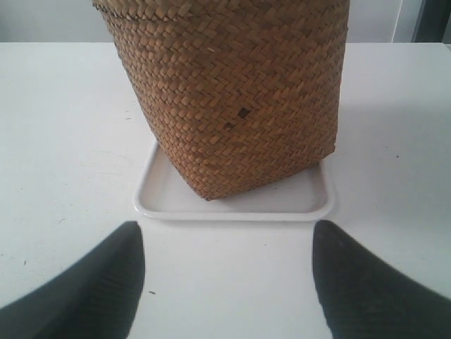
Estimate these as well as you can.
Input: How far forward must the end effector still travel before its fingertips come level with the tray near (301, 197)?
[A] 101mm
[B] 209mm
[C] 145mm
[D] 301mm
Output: [B] 209mm
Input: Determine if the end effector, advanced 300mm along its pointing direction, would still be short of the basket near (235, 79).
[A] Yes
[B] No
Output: [B] No
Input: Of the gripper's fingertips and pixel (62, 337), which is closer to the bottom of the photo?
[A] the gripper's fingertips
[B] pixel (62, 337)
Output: [B] pixel (62, 337)
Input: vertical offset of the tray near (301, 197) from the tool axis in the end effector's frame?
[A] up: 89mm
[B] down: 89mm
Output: [B] down: 89mm
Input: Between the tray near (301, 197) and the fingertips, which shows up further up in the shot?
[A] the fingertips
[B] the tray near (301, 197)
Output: [B] the tray near (301, 197)
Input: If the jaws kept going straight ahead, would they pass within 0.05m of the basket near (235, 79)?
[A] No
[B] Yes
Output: [B] Yes
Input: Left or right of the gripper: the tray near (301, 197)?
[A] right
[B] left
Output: [A] right
